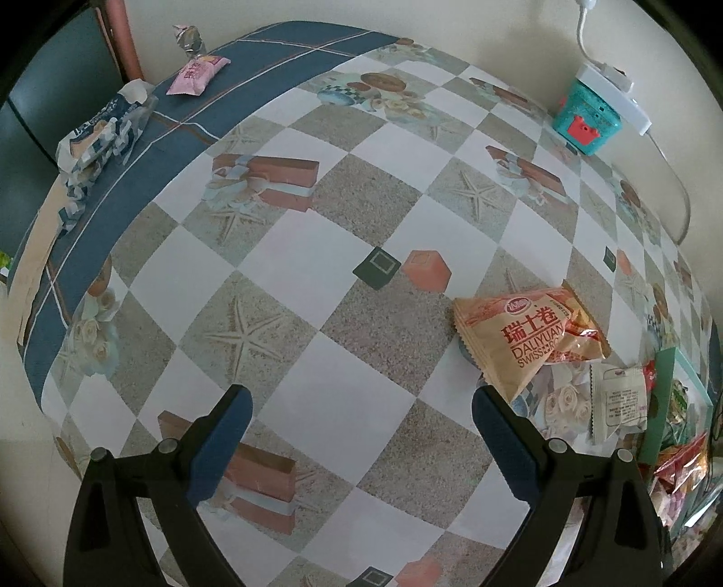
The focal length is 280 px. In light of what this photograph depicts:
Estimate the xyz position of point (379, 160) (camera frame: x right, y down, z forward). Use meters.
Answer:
(0.015, -0.117, 0.194)

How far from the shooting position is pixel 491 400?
9.3 cm

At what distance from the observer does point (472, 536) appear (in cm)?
12.4

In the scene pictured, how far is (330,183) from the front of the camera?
0.184m

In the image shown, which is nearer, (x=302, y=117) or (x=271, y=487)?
(x=271, y=487)

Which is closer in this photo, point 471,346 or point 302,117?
point 471,346

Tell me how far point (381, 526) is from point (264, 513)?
0.069 m

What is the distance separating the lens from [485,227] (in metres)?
0.185

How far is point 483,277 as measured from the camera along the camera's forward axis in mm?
173

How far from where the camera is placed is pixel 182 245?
16.2cm

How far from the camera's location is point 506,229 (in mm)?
187

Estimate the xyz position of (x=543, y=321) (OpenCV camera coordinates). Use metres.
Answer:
(0.098, 0.006, 0.126)

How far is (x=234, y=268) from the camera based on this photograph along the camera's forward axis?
0.161 metres

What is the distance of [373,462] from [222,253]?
0.515 ft

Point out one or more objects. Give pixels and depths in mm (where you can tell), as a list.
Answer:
- white packet (617, 402)
- orange Swiss-roll packet (529, 339): 125 mm
- crumpled blue-white wrapper (100, 136)
- pink packet (197, 75)

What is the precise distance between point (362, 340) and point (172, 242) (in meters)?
0.152

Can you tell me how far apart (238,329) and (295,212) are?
0.085 meters

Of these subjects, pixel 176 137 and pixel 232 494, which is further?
pixel 176 137
